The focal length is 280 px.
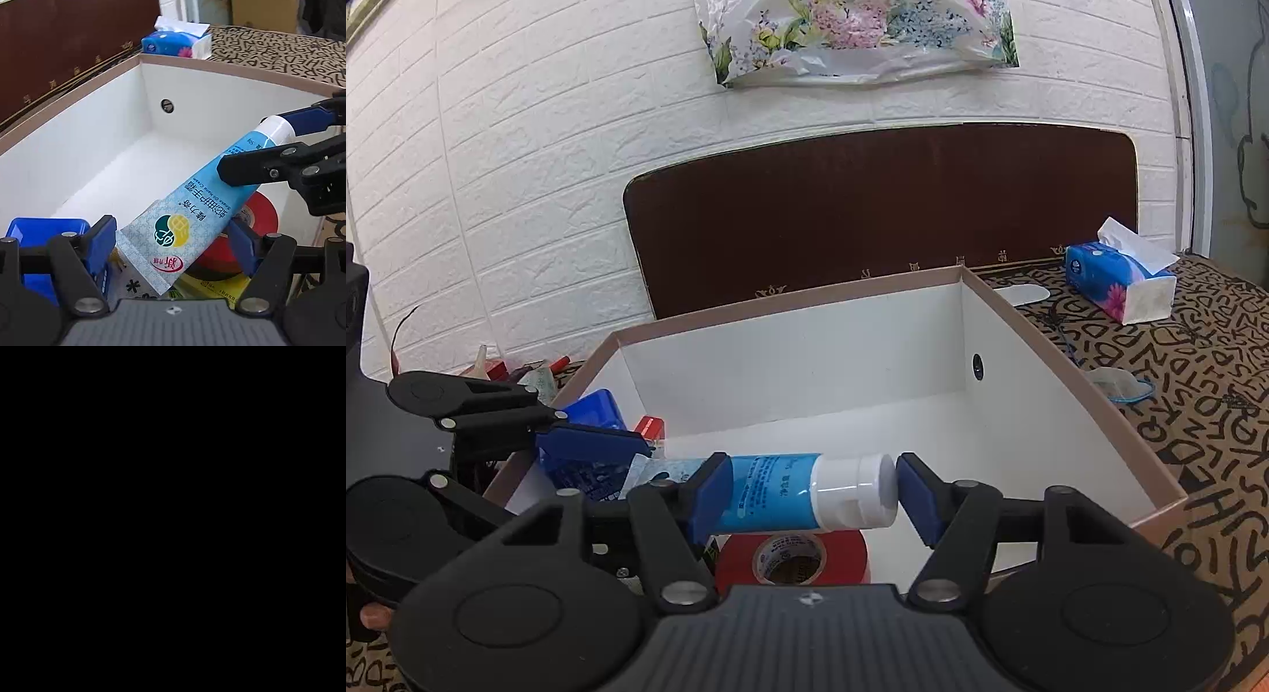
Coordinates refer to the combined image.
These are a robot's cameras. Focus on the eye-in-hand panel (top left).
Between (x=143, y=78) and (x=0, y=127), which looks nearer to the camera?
(x=143, y=78)

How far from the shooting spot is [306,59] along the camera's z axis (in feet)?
1.783

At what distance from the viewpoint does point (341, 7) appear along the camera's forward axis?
1.327 m

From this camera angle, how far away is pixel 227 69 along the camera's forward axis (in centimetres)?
27.3

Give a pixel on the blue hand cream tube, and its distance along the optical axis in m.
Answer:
(203, 203), 0.138 m

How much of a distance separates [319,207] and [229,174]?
0.166ft

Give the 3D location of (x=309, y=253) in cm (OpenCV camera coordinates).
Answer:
(4.6, 2.8, 8.5)

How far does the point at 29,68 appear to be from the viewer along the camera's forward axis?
1.530 feet

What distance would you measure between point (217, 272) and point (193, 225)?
70mm

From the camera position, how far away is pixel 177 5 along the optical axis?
2.933 ft

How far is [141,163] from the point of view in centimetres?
33.8

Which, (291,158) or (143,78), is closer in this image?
(291,158)

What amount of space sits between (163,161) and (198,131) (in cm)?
5.8

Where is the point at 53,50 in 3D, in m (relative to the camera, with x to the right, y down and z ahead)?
(-0.247, -0.248, 0.501)

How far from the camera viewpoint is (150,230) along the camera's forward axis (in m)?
0.136

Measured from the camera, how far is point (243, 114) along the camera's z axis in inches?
11.57

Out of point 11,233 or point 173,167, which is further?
point 173,167

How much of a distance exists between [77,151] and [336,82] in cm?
46.0
